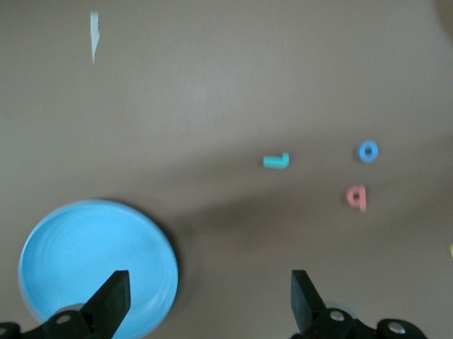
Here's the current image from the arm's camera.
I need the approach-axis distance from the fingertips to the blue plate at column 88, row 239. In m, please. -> 0.188
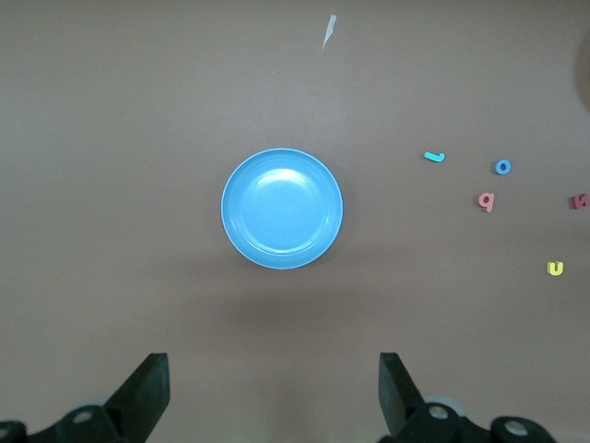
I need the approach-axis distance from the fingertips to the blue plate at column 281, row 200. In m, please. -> 0.440
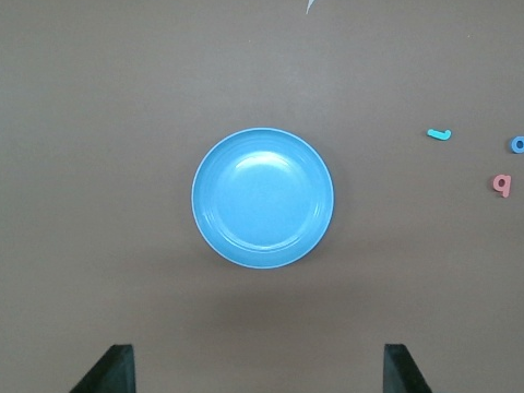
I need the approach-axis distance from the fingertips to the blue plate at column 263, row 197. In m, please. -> 0.446
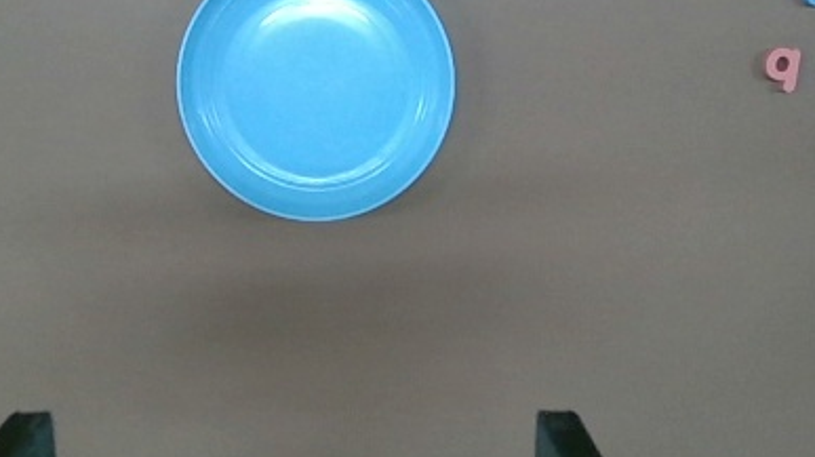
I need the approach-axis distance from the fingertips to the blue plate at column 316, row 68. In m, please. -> 0.440
